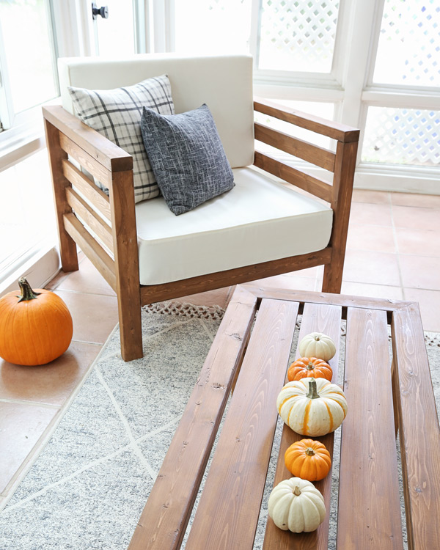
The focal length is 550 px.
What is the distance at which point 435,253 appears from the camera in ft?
8.54

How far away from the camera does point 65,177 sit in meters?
2.17

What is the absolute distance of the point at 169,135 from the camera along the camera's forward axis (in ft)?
5.90

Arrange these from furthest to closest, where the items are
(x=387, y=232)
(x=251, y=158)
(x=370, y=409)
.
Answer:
1. (x=387, y=232)
2. (x=251, y=158)
3. (x=370, y=409)

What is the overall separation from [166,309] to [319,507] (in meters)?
1.30

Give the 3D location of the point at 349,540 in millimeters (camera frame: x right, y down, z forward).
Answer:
(207, 424, 885)

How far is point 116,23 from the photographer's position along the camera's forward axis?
2695mm

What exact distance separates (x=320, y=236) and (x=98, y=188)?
0.77 m

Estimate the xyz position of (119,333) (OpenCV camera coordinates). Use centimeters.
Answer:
(-36, 21, 196)

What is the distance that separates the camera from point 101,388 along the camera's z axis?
1697mm

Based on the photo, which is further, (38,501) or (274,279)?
(274,279)

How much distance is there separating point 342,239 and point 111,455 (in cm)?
108

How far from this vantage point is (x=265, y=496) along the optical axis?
1310mm

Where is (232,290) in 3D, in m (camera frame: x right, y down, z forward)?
(0.05, 0.06, 2.26)

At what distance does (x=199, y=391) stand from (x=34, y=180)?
152cm

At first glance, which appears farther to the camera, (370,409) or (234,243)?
(234,243)

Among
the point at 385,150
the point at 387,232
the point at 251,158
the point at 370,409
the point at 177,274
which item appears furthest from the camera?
the point at 385,150

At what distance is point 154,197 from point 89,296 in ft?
1.69

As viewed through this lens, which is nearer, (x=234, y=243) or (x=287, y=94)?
(x=234, y=243)

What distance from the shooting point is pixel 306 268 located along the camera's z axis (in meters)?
1.98

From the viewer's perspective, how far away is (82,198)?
6.97ft

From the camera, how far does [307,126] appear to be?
1.99m

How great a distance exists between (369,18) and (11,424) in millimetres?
2643
